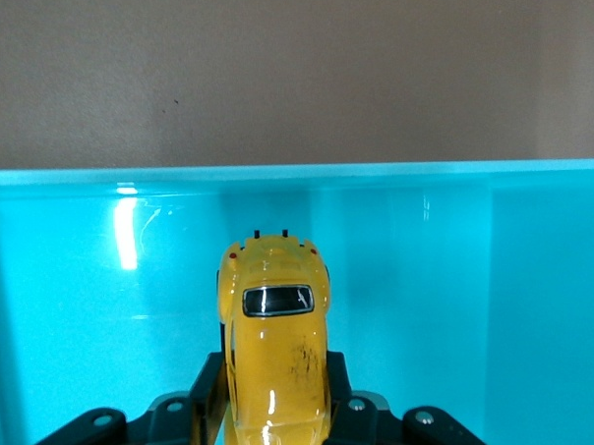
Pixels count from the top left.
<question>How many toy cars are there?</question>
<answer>One</answer>
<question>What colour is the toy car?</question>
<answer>Yellow</answer>
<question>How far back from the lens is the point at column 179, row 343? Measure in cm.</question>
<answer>21.7 centimeters</answer>
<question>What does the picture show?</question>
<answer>A black gripper is holding a yellow toy car over a bright blue container next to a plain brownish-grey surface.</answer>
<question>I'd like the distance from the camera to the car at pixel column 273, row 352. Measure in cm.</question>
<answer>13.6 centimeters</answer>
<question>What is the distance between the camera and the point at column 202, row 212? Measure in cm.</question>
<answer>21.0 centimeters</answer>
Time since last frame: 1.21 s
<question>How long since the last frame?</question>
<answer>1.21 s</answer>
